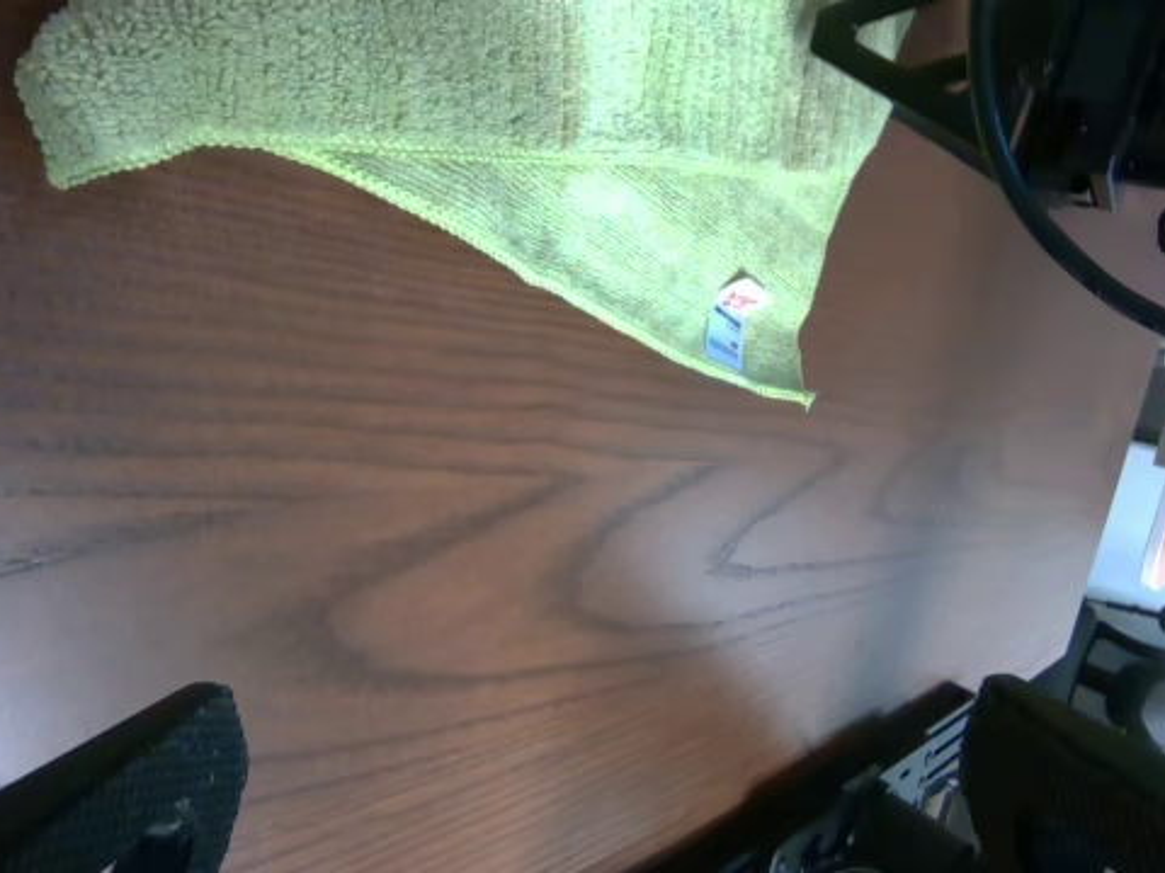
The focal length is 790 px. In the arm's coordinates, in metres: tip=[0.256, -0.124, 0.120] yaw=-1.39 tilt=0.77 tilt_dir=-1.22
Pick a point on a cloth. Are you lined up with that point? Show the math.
Cloth: at (627, 137)
Where the gripper would land if it went straight down: (199, 443)
Error right in the image ≈ 0.134 m
Error up in the image ≈ 0.071 m
Image right, in the arm's axes = (cos(yaw), sin(yaw)) = (cos(-1.39), sin(-1.39)) = (0.180, -0.984)
Image up, in the arm's axes = (-sin(yaw), cos(yaw)) = (0.984, 0.180)
Move = error right · image right + error up · image up = 0.134 · (0.180, -0.984) + 0.071 · (0.984, 0.180) = (0.094, -0.119) m
Target = tip + move = (0.256, -0.124) + (0.094, -0.119) = (0.350, -0.243) m
Length of the move = √(0.094² + (-0.119)²) = 0.152 m
Lined up (within 0.02 m)? 0.152 ≥ 0.02, so no
